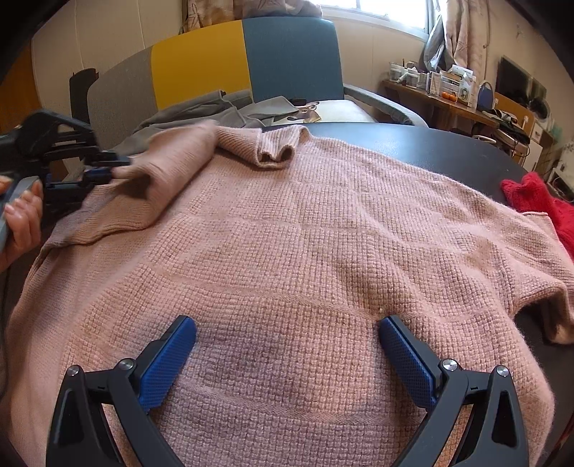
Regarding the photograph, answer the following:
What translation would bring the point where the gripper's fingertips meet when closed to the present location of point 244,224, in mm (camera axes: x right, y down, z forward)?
(-30, -57, 25)

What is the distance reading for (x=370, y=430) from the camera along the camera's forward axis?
0.220ft

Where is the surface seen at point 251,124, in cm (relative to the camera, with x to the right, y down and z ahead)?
(-9.1, -35.1, 52.7)

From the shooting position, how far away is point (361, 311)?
0.351 feet

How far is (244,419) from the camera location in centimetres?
7.4

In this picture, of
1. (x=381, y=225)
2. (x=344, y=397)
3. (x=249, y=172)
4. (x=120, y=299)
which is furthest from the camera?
(x=249, y=172)

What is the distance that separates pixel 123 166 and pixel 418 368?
284mm

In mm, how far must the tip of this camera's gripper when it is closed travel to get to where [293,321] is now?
26

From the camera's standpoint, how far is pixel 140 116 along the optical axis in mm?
624

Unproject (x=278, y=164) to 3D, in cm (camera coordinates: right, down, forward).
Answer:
(-0.6, -8.6, 20.3)

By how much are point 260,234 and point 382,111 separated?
716mm

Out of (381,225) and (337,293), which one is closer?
(337,293)

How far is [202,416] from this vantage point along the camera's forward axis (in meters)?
0.073

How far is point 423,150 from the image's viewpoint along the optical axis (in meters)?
0.263

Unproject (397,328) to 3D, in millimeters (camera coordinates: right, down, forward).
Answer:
(51, 34, 88)

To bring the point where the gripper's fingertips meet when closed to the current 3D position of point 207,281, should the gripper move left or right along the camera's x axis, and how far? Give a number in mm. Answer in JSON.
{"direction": "left", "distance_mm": 46}

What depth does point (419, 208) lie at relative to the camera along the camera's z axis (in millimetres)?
157

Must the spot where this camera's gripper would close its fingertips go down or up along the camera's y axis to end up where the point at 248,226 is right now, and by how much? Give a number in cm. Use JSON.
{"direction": "up", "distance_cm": 5.5}

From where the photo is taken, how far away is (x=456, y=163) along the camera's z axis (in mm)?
243

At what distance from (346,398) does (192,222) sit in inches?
5.86

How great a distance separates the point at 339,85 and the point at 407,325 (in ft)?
3.100

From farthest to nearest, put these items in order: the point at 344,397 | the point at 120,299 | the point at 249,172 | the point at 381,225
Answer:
the point at 249,172 → the point at 381,225 → the point at 120,299 → the point at 344,397

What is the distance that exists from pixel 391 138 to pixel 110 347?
0.407 metres

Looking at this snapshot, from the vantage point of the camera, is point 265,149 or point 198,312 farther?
point 265,149

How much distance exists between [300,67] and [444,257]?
87.9cm

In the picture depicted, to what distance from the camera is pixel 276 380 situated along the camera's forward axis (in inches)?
3.42

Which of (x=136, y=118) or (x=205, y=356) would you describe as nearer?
(x=205, y=356)
